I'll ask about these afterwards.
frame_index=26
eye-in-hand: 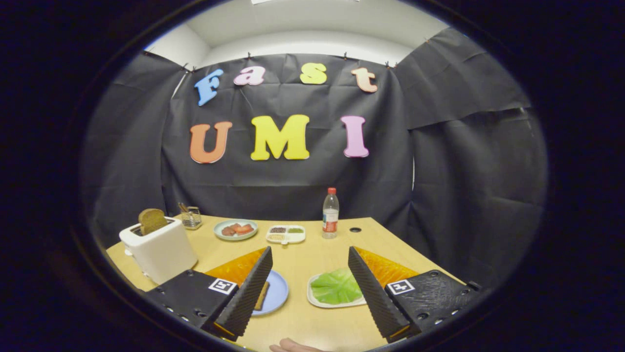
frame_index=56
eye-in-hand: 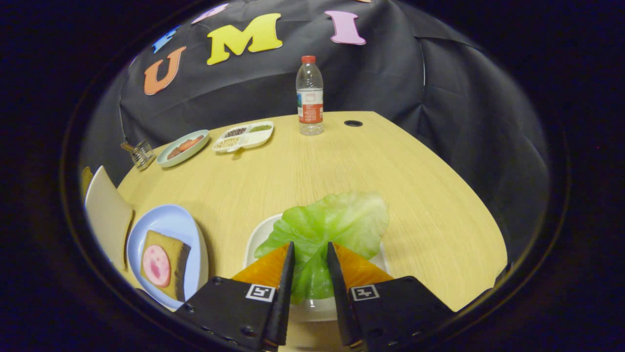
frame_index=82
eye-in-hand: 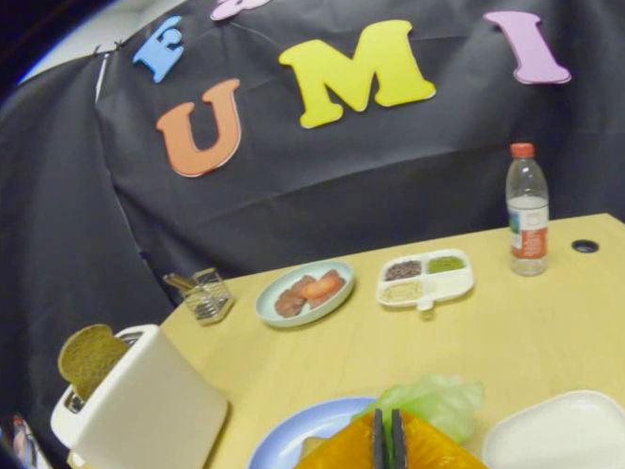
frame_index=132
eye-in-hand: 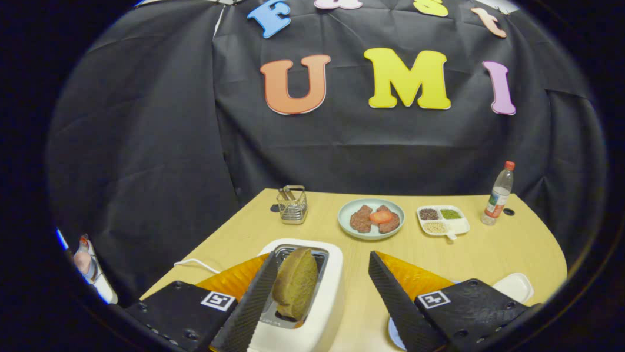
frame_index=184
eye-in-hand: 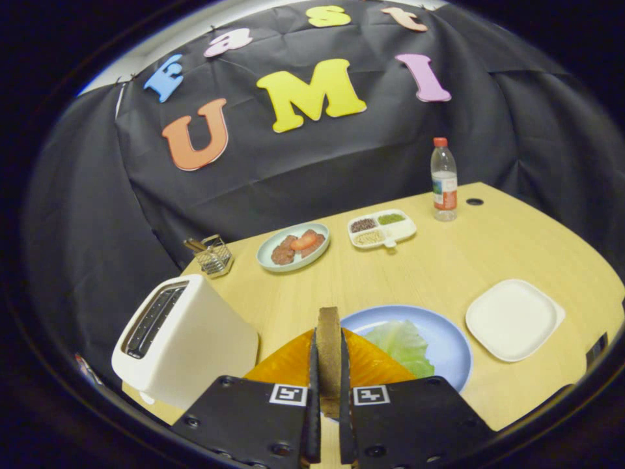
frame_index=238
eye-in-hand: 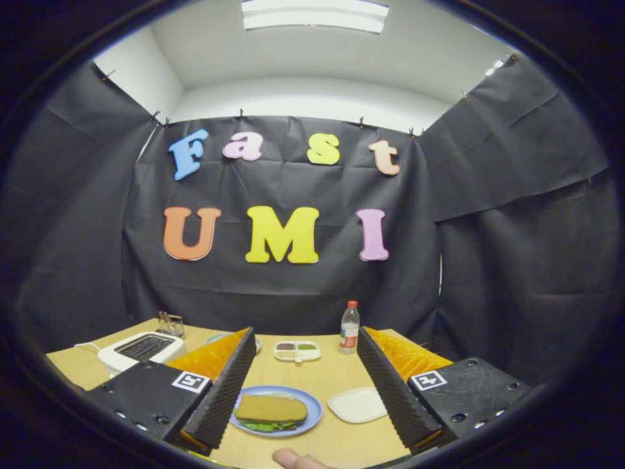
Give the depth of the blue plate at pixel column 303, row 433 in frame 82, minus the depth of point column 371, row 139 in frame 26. -697 mm
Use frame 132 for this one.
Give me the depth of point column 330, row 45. 639 mm
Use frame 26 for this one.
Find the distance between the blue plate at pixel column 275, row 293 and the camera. 244 mm
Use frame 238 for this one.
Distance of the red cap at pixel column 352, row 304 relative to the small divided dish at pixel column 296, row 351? 278 mm
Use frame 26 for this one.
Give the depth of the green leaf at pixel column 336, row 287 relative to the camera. 271 mm
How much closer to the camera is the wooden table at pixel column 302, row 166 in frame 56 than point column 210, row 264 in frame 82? 702 mm
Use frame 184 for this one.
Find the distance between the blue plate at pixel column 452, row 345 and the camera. 177 mm
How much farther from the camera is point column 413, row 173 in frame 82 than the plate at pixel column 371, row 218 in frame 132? 189 mm
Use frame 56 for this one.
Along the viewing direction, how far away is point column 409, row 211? 191 mm
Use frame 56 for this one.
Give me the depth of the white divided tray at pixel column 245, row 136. 383 mm
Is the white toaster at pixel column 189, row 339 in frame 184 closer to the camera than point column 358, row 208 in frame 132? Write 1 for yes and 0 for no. 1
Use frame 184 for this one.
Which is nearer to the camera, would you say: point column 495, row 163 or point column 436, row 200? point column 436, row 200
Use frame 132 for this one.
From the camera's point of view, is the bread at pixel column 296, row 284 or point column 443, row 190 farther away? point column 443, row 190
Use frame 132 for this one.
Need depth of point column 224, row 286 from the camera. 85 mm
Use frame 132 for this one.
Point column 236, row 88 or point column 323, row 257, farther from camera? point column 236, row 88
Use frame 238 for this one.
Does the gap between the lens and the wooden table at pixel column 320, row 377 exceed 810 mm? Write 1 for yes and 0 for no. 0
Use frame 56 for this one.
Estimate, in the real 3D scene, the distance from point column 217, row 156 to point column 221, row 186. 157 mm
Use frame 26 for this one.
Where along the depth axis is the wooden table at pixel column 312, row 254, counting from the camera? 467 mm
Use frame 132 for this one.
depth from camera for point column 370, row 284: 319 mm
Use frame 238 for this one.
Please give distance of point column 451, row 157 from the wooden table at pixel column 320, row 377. 1378 mm
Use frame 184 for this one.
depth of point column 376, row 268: 399 mm
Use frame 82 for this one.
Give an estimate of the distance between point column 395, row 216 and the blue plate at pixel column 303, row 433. 647 mm
